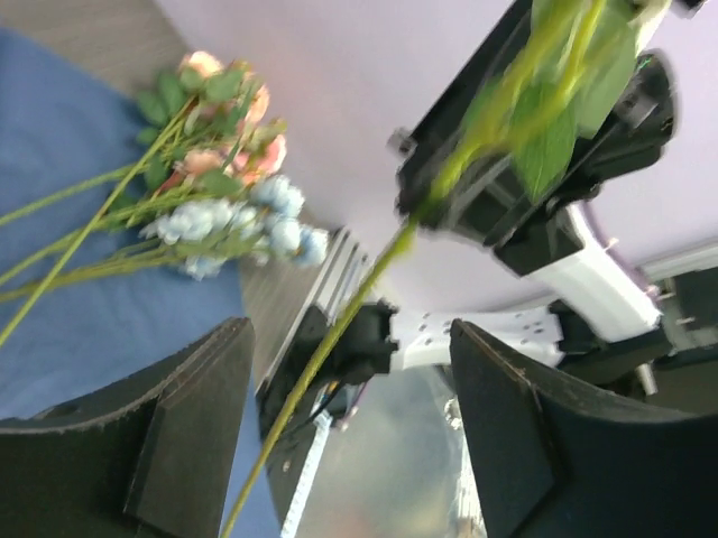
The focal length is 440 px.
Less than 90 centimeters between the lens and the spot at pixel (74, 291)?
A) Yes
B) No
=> A
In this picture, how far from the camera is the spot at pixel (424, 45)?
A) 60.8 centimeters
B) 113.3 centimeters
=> A
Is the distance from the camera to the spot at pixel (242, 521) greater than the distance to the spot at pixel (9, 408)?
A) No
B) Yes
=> B
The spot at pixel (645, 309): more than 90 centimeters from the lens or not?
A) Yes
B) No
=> B
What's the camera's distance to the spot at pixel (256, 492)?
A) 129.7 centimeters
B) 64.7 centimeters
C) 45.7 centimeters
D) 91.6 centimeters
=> C
